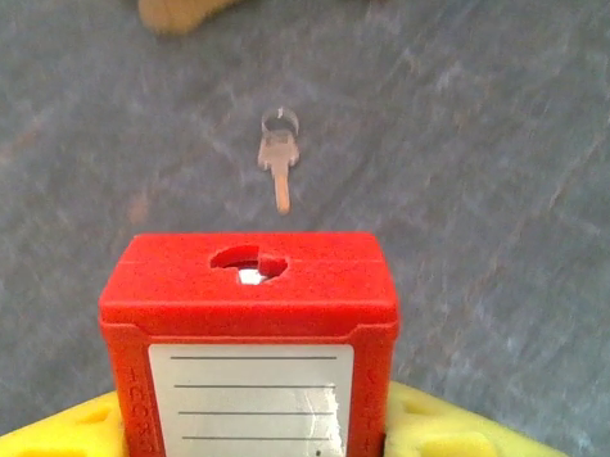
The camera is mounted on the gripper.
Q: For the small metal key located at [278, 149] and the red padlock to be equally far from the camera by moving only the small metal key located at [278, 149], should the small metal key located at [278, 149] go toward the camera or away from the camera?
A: Toward the camera.
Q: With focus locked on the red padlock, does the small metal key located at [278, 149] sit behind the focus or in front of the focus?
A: Behind the focus.
